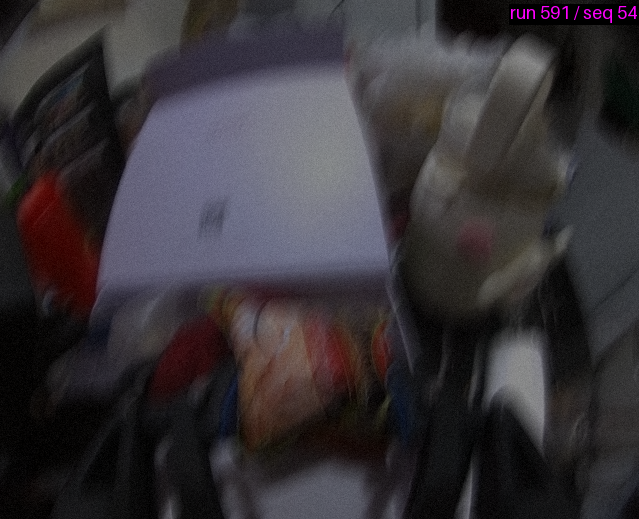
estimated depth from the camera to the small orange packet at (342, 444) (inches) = 4
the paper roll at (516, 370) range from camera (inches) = 5
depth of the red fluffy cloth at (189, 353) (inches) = 4
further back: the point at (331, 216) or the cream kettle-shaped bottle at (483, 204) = point at (331, 216)
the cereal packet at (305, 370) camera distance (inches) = 3
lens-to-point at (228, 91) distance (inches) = 8
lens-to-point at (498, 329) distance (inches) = 7
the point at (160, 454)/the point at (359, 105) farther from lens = point at (359, 105)
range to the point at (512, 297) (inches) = 5
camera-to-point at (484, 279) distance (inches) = 5
